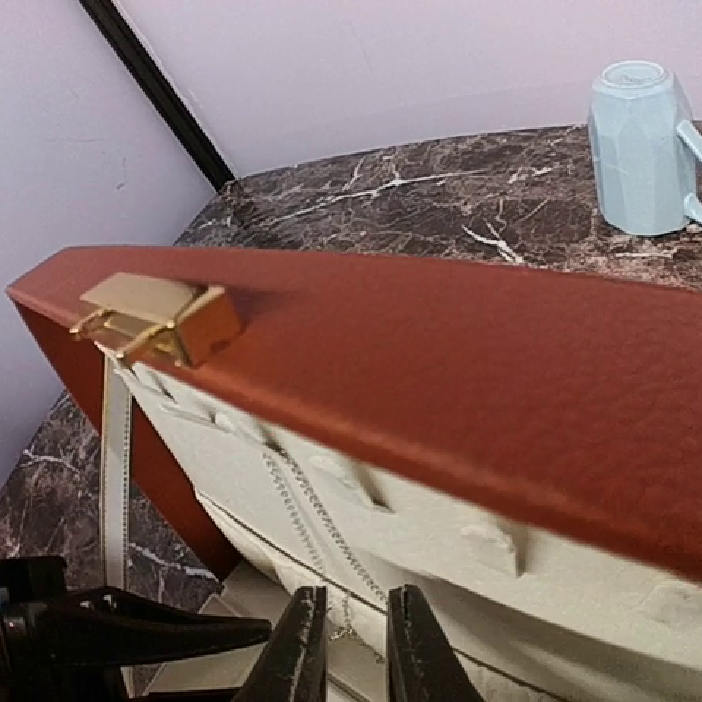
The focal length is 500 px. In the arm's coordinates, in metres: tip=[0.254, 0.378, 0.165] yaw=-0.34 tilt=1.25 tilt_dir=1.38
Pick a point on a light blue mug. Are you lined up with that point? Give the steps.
Light blue mug: pixel (647, 142)
Where the gripper would land if lowered straight down: (496, 673)
Offset right in the picture ≈ 0.173 m
Offset up in the picture ≈ 0.253 m
Picture right, in the arm's axes = (cos(yaw), sin(yaw)) = (cos(-0.34), sin(-0.34)) = (0.943, -0.333)
Picture up, in the arm's axes = (-sin(yaw), cos(yaw)) = (0.333, 0.943)
Move = offset right × picture right + offset up × picture up = 0.173 × (0.943, -0.333) + 0.253 × (0.333, 0.943) = (0.247, 0.181) m
Goal = tip + move = (0.254, 0.378) + (0.247, 0.181) = (0.501, 0.559) m
Distance to move = √(0.247² + 0.181²) = 0.306 m
Lined up (within 0.02 m)? 0.306 ≥ 0.02, so no
